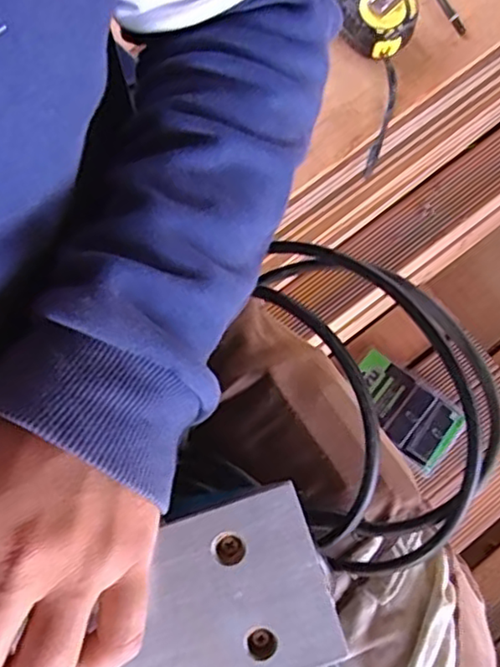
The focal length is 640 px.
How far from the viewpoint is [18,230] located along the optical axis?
256mm

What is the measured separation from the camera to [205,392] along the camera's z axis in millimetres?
264

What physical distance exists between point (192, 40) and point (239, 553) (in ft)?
0.76

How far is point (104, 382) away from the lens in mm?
240

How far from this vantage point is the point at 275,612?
0.26 metres

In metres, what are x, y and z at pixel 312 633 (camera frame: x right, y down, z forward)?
(0.025, 0.120, 0.256)

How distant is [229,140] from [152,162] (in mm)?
35

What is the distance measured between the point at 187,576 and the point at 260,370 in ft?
0.47

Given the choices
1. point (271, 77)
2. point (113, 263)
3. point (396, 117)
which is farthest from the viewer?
point (396, 117)

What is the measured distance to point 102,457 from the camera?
0.756ft

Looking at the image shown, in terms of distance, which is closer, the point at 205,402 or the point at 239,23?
the point at 205,402

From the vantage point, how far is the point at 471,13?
0.66 metres

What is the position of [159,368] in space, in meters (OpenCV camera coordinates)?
(-0.035, 0.013, 0.246)

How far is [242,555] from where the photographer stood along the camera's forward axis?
256mm

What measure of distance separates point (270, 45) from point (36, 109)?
130 mm

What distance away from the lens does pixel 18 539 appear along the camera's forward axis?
0.687ft

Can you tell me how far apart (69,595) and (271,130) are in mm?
217

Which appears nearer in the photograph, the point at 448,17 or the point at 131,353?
the point at 131,353

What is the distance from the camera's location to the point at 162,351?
0.24 m

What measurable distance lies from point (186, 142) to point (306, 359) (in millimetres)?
165

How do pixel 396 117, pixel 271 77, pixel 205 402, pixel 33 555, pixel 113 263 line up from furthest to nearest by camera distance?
pixel 396 117, pixel 271 77, pixel 205 402, pixel 113 263, pixel 33 555

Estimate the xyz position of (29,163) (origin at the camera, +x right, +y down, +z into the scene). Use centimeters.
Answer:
(-8.0, -6.2, 23.3)

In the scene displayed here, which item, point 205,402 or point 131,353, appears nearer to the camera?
point 131,353
